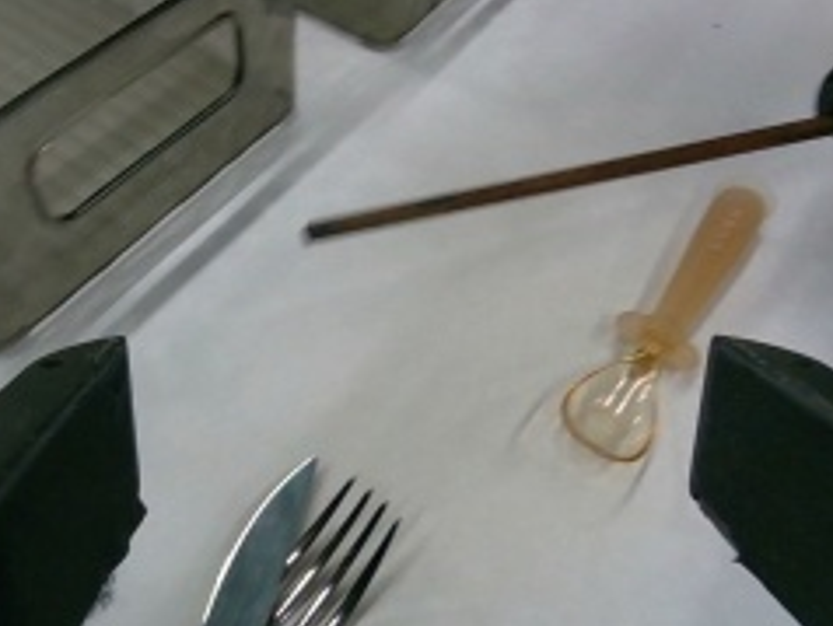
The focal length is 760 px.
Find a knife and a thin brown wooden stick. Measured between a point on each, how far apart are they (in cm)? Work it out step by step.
Knife: pixel (246, 589), depth: about 19.3 cm
Thin brown wooden stick: pixel (813, 127), depth: about 23.3 cm
Gap in the image plane: about 21.2 cm
Depth gap = 23.3 - 19.3 = 4.0 cm
Distance = sqrt(gap in the image plane^2 + depth gap^2) = sqrt(21.2^2 + 4.0^2) = 21.6 cm
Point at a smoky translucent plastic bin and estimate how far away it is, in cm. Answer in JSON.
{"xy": [19, 61], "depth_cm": 30.3}
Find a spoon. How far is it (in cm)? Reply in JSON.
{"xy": [610, 396], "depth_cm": 23.3}
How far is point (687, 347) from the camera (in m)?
0.237
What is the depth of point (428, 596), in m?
0.199
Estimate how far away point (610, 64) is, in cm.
32.2
